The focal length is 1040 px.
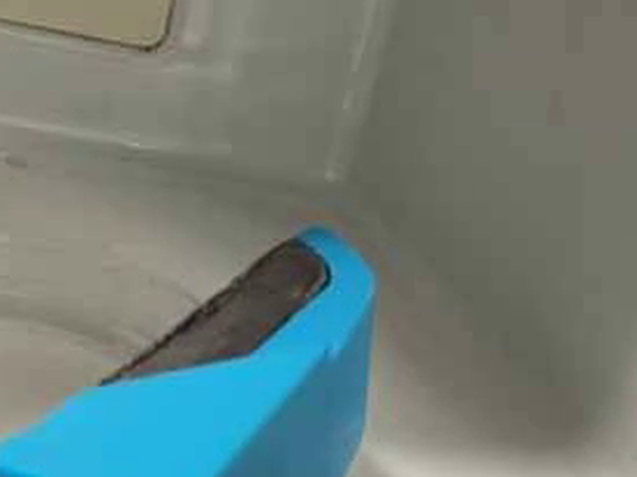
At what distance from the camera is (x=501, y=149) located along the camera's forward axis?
0.260 m

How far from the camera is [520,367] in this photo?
238 millimetres

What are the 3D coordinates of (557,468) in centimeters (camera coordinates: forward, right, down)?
(20.4, 4.5, 4.3)

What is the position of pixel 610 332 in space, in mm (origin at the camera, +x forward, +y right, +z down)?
(214, 58, 19)

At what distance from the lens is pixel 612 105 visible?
0.727 feet

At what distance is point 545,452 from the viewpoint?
0.682 ft

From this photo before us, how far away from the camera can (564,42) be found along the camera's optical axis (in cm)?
24.1

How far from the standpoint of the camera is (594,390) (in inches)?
8.51

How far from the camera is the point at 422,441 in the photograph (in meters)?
0.202

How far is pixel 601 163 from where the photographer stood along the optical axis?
0.731 feet

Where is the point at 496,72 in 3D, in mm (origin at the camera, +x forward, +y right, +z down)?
(267, 46, -43)

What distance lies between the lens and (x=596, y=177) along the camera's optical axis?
0.735 feet
